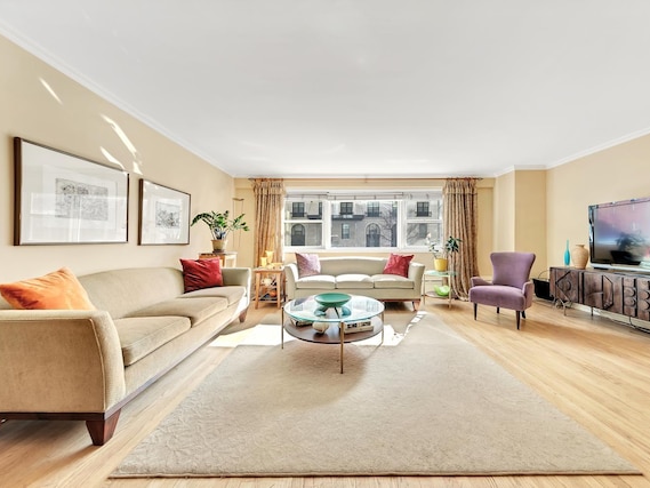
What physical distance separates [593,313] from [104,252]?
5.95 m

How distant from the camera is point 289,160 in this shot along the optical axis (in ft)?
15.2

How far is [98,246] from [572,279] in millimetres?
5390

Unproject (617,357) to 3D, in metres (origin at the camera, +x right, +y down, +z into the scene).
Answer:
(2.68, 1.03, 2.53)

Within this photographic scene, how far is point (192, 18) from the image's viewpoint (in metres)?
1.76

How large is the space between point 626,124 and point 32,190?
5.55m

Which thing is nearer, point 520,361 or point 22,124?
point 22,124

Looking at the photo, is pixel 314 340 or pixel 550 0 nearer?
pixel 550 0

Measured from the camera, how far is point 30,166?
6.81ft

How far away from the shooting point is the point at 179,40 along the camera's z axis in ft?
6.42

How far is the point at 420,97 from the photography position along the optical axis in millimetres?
2593

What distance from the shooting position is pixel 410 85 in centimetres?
239

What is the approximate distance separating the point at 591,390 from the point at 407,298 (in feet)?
8.03

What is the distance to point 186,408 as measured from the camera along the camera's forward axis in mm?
1871

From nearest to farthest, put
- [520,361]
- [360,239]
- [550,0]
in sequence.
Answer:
1. [550,0]
2. [520,361]
3. [360,239]

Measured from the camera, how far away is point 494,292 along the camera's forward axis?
145 inches

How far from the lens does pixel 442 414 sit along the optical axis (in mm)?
1733

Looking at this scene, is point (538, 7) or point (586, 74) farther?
point (586, 74)

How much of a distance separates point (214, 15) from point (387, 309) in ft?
12.9

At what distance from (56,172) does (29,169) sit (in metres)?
0.19

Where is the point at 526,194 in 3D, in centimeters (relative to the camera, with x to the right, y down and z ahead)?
(346, -84, 482)

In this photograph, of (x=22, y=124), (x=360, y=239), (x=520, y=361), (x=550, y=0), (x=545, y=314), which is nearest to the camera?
(x=550, y=0)

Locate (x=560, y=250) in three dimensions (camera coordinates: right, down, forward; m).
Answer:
(3.78, 0.11, 4.47)
